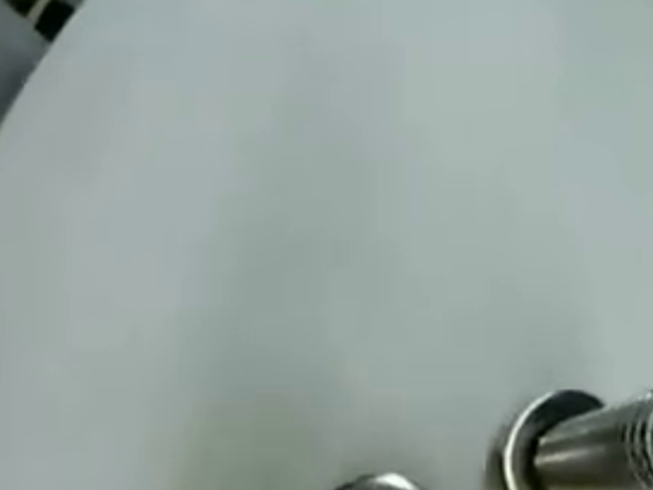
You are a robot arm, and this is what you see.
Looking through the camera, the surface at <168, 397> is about 13.3 centimeters away.
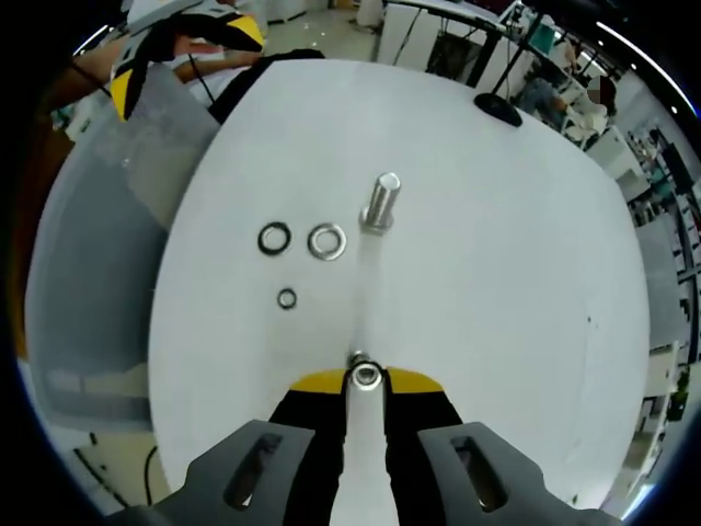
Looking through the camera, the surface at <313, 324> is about 19.1 centimeters away.
